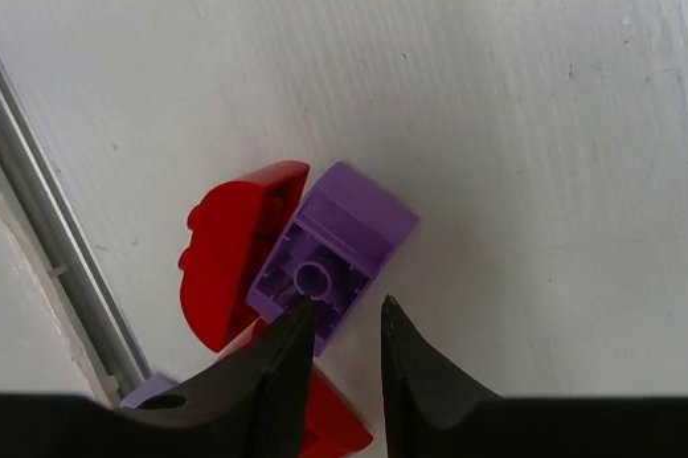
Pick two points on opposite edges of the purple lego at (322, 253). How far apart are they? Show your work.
True size: about 3.0 cm
Opposite edges: (286, 226), (367, 286)
Size in pixels = sqrt((367 - 286)^2 + (286 - 226)^2) = 101 px
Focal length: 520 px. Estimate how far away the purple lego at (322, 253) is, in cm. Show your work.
Distance from the camera = focal length * true size / size in pixels = 520 * 3.0 / 101 = 15.4 cm
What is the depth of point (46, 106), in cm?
20.0
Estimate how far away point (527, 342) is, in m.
0.168
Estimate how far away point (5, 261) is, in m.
0.232
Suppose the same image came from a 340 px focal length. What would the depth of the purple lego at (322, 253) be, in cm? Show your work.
Distance from the camera = focal length * true size / size in pixels = 340 * 3.0 / 101 = 10.1 cm
